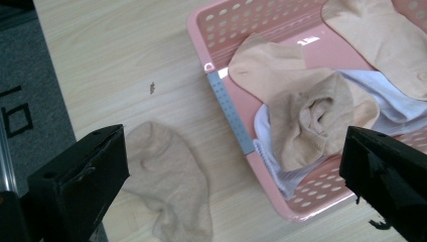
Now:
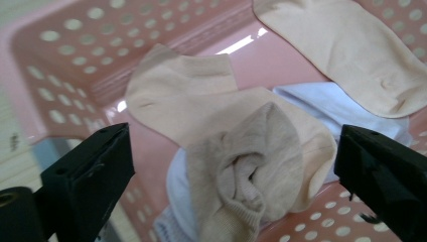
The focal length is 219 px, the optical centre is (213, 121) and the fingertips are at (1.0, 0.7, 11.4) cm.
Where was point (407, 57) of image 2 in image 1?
out of view
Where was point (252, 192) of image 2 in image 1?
[320, 128]
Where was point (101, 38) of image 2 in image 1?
[228, 23]
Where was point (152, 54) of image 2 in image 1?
[250, 39]
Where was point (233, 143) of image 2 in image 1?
[309, 96]
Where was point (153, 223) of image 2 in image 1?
[252, 142]
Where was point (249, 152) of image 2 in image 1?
[325, 98]
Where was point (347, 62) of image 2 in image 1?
[391, 58]
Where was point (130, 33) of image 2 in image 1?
[243, 22]
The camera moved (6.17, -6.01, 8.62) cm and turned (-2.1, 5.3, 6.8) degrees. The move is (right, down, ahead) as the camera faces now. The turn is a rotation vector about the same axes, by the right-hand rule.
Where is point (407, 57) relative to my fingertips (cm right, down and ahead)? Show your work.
In image 1: out of view, so can't triangulate
Depth by eye ≈ 20.4 cm
Right of the camera = (x − centre x) × depth ÷ focal length = (407 − 213) × 20.4 ÷ 219 = 18.1 cm
Down from the camera = (y − centre y) × depth ÷ focal length = (57 − 121) × 20.4 ÷ 219 = -6.0 cm
From the fingertips = (right, down, depth) − fingertips = (18.1, -6.0, 20.4) − (1.0, 0.7, 11.4) = (17.1, -6.7, 9.0) cm
Would the fingertips close on that exact spot? no
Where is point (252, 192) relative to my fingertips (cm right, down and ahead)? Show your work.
In image 1: (320, 128)
Lens distortion: small
With the camera's turn undone = (320, 128) rotated by (2.1, -5.3, -6.8) degrees = (296, 109)
Shift in y = 109 − 192 = -83 px
Pixels from centre = 109 − 121 = -12 px
Depth = (focal length × move down − pixels from centre × move ahead) ÷ shift = (219 × (-6.01) − (-12) × 8.62) ÷ (-83) = (-1316.19 − (-103.44)) ÷ (-83) = -1212.75 ÷ (-83) = 14.6 cm
Right of the camera = (x − centre x) × depth ÷ focal length = (252 − 213) × 14.6 ÷ 219 = 2.6 cm
Down from the camera = (y − centre y) × depth ÷ focal length = (192 − 121) × 14.6 ÷ 219 = 4.7 cm
From the fingertips = (right, down, depth) − fingertips = (2.6, 4.7, 14.6) − (1.0, 0.7, 11.4) = (1.6, 4.0, 3.2) cm
Would the fingertips close on that exact spot? no
